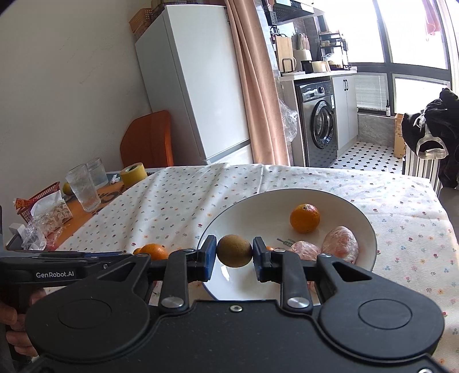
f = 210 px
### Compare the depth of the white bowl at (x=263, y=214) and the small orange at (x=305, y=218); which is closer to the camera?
The small orange, by the look of it.

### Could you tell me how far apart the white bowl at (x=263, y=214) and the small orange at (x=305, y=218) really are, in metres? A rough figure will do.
approx 0.06 metres

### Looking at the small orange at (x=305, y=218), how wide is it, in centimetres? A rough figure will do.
4 centimetres, roughly.

